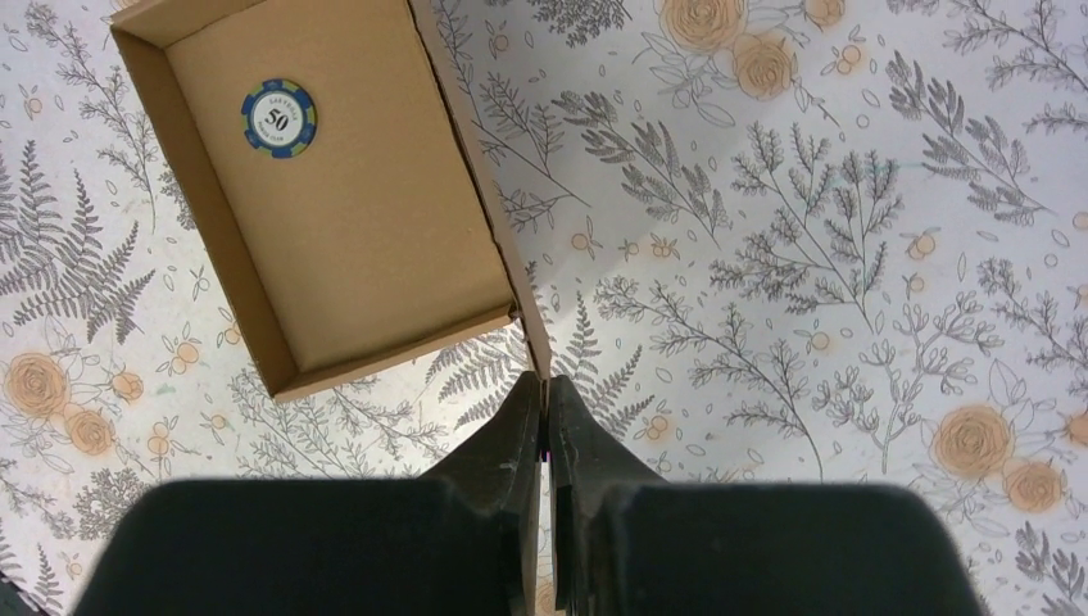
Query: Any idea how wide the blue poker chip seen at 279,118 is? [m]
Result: 0.039 m
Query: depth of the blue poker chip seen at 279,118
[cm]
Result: 28.6 cm
